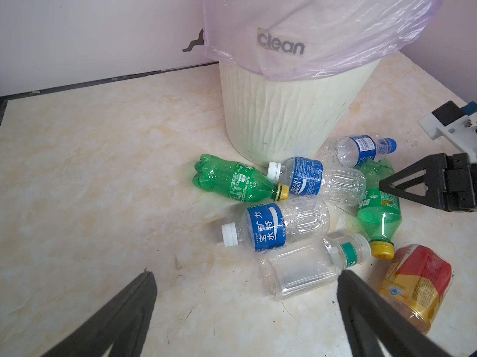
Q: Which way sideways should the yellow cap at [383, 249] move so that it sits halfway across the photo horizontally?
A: left
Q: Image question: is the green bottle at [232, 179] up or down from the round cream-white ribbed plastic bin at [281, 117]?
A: down
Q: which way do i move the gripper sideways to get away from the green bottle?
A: right
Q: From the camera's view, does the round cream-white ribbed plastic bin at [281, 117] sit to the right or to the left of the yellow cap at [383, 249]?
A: left
